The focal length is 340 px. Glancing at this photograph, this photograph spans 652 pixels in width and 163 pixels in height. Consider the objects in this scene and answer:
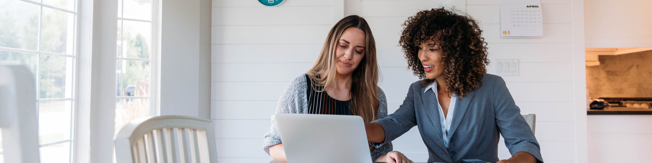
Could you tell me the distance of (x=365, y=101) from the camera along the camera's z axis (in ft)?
5.36

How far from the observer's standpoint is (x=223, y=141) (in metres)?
2.43

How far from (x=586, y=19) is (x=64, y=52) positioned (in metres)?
3.34

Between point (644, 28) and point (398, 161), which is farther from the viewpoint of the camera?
point (644, 28)

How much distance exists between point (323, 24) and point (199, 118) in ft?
4.84

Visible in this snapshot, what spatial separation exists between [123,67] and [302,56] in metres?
1.11

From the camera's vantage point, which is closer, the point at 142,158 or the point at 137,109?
the point at 142,158

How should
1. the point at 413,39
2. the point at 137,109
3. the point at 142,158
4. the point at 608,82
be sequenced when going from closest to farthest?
the point at 142,158
the point at 413,39
the point at 137,109
the point at 608,82

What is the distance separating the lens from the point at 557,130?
2311 millimetres

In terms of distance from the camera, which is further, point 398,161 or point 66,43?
point 66,43

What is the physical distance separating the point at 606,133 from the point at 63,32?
352 cm

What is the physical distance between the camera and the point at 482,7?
7.64 feet

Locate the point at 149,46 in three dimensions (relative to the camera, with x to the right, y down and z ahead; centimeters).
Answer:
(-112, -22, 217)

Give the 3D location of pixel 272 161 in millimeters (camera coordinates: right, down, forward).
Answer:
(-195, 295, 1249)

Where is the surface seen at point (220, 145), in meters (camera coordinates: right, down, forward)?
(-0.76, 0.46, 2.43)

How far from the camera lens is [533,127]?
163 centimetres

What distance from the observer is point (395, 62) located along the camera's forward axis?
7.79 feet

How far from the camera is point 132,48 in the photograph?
6.84ft

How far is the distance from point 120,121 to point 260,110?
854 mm

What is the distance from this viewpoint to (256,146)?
2.43m

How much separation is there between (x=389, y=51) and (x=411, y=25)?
0.92 metres

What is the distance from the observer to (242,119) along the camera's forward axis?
2426 millimetres

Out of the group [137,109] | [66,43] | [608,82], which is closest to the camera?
[66,43]
